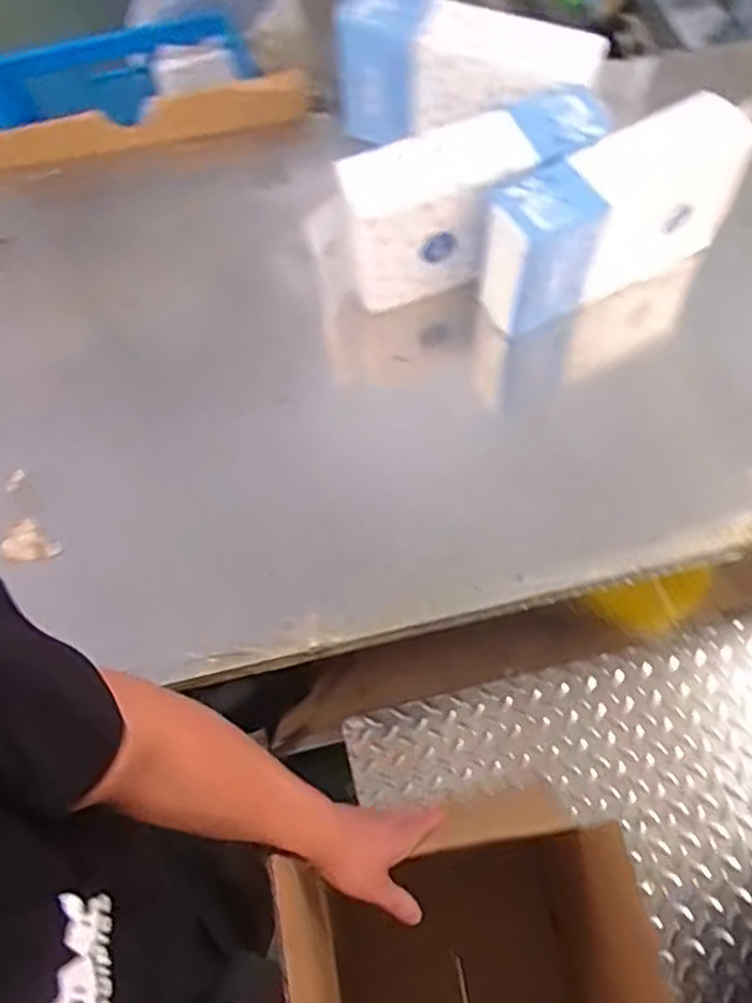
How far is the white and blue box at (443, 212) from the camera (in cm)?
89.8
